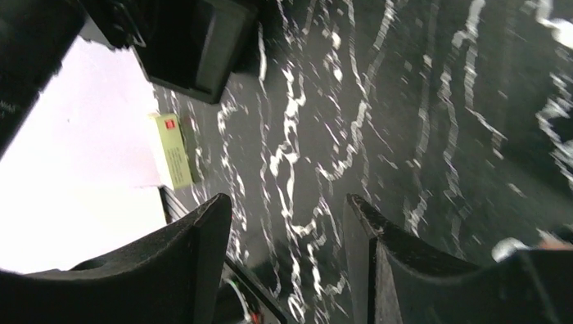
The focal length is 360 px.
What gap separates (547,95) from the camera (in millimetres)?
142

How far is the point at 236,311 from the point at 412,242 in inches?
17.64

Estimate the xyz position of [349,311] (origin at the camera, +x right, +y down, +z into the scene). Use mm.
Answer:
(55, 132, 310)

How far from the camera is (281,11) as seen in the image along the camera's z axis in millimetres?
269

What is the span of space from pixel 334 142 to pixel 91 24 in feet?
0.609

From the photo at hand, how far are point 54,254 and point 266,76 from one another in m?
0.579

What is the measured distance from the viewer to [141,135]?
66.9 centimetres

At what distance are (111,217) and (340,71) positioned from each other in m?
0.611

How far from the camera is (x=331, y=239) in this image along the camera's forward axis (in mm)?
302

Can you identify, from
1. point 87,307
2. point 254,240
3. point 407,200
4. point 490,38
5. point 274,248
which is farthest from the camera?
point 254,240

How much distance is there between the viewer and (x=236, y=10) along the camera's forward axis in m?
0.261

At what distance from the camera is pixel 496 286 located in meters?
0.038

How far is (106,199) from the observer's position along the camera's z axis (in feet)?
2.218

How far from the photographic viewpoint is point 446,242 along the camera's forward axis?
8.09 inches

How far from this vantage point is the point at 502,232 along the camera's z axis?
0.576 feet

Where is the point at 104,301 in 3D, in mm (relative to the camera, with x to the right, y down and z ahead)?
(-26, 20, 53)

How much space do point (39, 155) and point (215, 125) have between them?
0.351 meters

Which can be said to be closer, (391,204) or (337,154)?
(391,204)

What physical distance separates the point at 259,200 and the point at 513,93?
280mm

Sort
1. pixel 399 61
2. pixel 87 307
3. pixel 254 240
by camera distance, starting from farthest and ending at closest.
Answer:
pixel 254 240
pixel 399 61
pixel 87 307

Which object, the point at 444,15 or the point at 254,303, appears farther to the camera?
the point at 254,303

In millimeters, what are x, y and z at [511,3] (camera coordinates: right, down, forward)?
(95, -67, 144)

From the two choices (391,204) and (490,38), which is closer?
(490,38)
